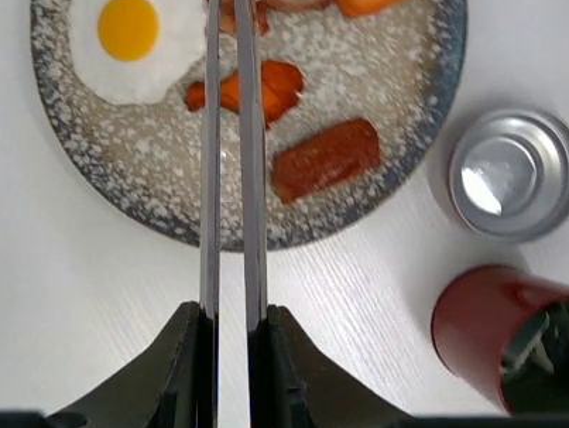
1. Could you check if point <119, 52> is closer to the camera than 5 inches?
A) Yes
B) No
B
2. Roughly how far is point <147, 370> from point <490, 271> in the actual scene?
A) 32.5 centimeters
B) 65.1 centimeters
A
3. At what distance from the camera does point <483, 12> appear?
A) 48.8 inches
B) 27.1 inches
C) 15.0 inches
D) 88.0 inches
C
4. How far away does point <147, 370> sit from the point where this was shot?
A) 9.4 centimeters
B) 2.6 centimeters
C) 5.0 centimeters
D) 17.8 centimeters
A
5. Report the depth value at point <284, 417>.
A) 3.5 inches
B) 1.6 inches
A
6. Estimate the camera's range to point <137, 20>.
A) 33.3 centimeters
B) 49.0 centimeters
A
